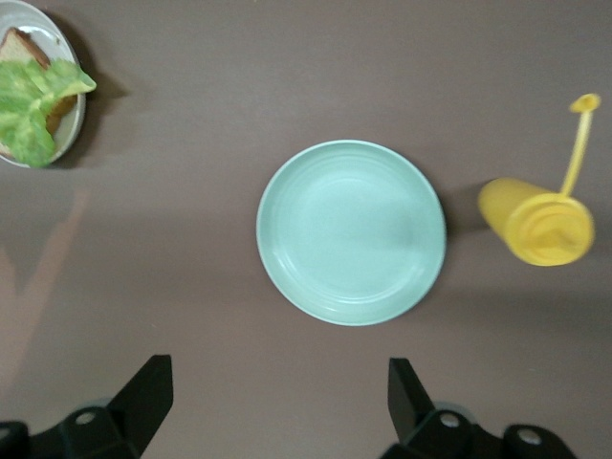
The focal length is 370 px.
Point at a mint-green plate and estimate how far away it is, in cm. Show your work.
Location: (351, 233)
Opposite edges: (256, 233), (445, 233)
Size in the image = 445 - 256 = 189 px
True size ~ 19.8 cm
Depth = focal length * true size / size in the image = 370 * 19.8 / 189 = 38.8 cm
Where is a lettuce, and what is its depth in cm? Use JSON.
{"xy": [31, 88], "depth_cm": 43.8}
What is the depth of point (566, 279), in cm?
36.1
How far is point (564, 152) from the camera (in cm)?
34.0
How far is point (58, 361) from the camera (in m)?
0.59
